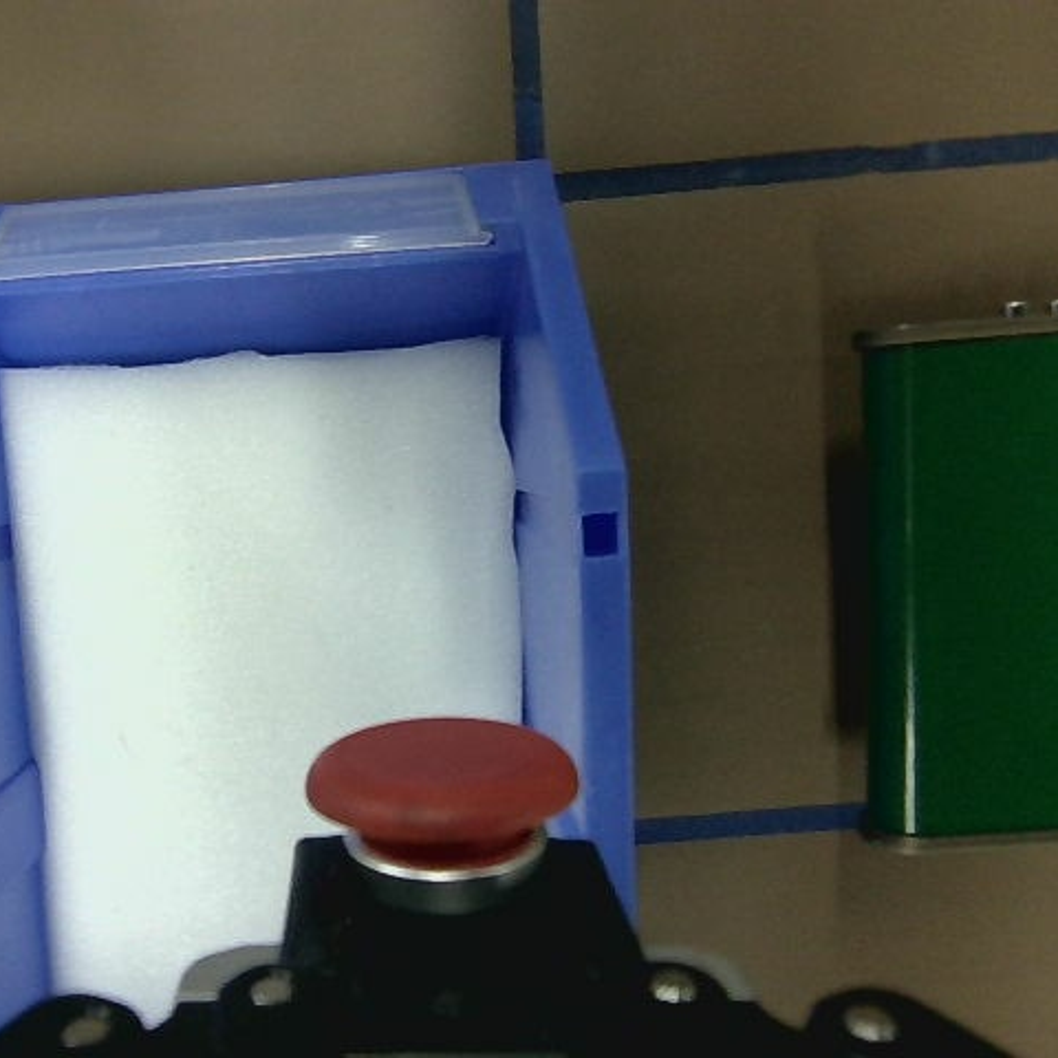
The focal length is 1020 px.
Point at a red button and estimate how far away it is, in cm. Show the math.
Pixel: (446, 792)
Opposite edges: (307, 793), (574, 793)
Apparent span = 574 - 307 = 267 px
Actual span ≈ 3.7 cm
Distance from the camera = focal length * actual span / apparent span = 1020 * 3.7 / 267 = 14.1 cm
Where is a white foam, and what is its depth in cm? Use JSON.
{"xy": [270, 567], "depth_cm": 34.8}
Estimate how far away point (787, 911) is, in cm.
39.2
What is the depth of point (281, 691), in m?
0.352
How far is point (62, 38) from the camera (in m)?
0.361
